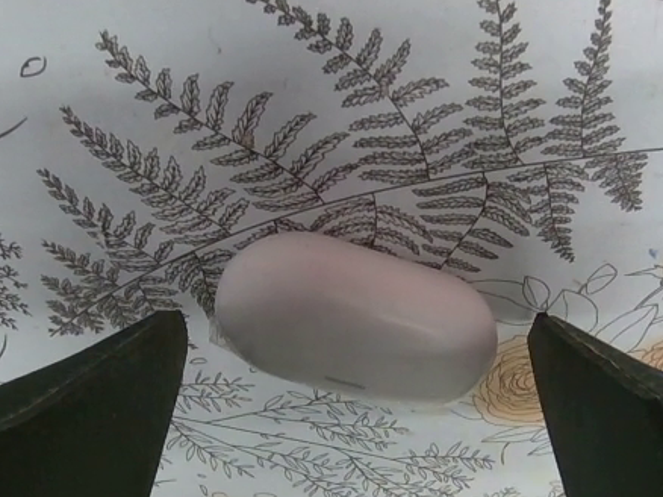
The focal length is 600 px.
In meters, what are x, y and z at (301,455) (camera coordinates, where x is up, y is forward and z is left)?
(-0.069, 0.198, 0.010)

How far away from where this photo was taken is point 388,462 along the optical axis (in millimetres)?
197

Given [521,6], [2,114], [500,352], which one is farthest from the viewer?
[500,352]

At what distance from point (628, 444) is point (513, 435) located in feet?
0.316

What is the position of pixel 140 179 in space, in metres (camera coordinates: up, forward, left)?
(0.016, 0.137, 0.043)

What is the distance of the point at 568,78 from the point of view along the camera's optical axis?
11.6cm

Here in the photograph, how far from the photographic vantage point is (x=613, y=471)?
0.099 m

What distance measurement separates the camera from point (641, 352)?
0.524 ft

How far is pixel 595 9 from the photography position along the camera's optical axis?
10.8 cm

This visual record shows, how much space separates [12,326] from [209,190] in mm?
77

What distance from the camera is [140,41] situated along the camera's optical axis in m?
0.118

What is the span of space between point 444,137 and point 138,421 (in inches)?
3.40

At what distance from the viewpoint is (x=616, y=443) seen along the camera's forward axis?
0.097 meters

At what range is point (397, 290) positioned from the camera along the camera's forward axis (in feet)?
0.427

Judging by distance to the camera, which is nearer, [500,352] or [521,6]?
[521,6]

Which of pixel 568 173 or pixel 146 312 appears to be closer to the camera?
pixel 568 173

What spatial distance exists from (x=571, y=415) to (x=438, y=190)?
0.056 m

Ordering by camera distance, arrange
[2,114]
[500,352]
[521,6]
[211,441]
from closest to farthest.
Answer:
[521,6] → [2,114] → [500,352] → [211,441]

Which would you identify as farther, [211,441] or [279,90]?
[211,441]

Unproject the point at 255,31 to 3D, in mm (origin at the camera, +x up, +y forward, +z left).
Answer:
(42, 115, 15)

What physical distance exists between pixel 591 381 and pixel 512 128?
0.175 feet

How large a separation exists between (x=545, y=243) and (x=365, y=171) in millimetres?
47

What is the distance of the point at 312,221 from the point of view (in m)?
0.141
